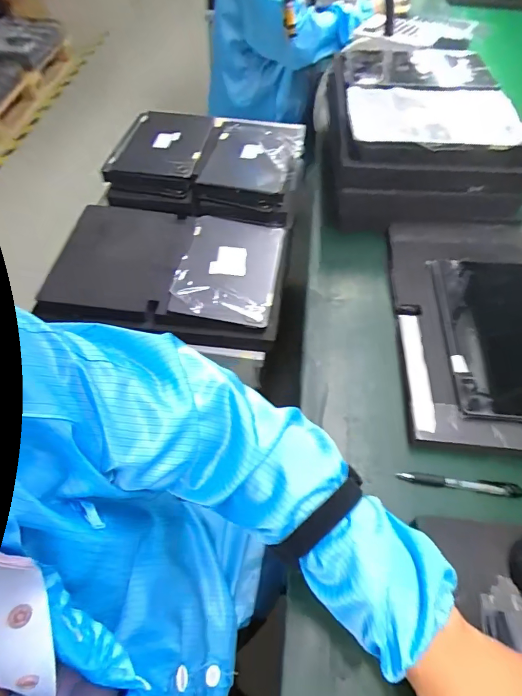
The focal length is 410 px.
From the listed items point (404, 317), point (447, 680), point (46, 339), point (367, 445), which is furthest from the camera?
point (404, 317)

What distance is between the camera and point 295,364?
73.2 cm

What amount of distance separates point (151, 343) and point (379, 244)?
18.68 inches

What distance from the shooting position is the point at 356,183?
64.4 cm

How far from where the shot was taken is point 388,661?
30.4 cm

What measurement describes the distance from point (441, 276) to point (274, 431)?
0.400 m

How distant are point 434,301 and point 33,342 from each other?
20.33 inches

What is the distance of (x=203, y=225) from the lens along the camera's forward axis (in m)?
0.796

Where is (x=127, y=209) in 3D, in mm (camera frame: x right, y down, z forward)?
(-260, -270, 803)

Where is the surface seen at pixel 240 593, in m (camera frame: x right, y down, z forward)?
(-0.028, 0.328, 0.548)

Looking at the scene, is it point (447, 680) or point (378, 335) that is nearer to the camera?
point (447, 680)

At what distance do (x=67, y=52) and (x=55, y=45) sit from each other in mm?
326

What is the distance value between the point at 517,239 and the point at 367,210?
0.241 m

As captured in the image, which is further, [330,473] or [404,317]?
[404,317]

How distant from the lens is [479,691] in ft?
0.966

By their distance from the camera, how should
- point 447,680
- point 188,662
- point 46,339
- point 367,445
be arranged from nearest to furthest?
point 46,339 < point 447,680 < point 188,662 < point 367,445

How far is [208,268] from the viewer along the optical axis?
0.734 m

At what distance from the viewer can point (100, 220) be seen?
77.5cm

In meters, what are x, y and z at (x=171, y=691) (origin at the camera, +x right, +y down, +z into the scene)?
(-0.074, 0.282, 0.337)

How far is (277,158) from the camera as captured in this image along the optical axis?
864 millimetres

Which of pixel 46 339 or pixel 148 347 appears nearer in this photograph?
pixel 46 339

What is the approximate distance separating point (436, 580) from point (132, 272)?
0.653 m

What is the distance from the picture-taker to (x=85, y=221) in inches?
30.24
